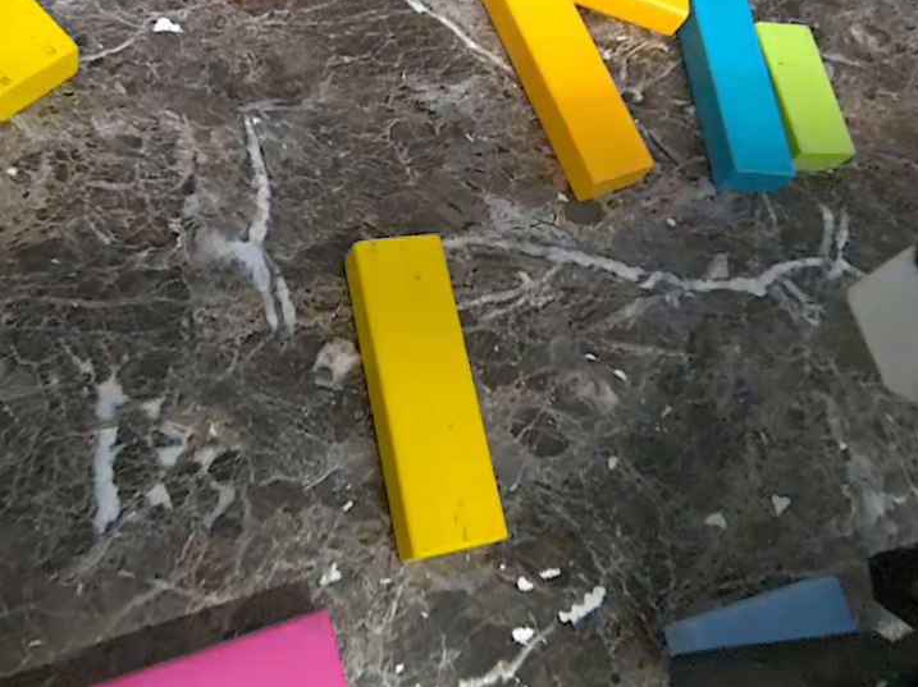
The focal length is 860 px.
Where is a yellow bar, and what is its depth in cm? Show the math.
Pixel: (420, 384)
Endpoints: (387, 239), (455, 552)
Size in the image = √((455 - 387)² + (552 - 239)²) = 320 px
True size ≈ 9.0 cm
Depth = focal length × true size / size in the image = 860 × 9.0 / 320 = 24.2 cm
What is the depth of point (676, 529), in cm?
28.4
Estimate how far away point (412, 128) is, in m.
0.308
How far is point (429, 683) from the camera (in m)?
0.241
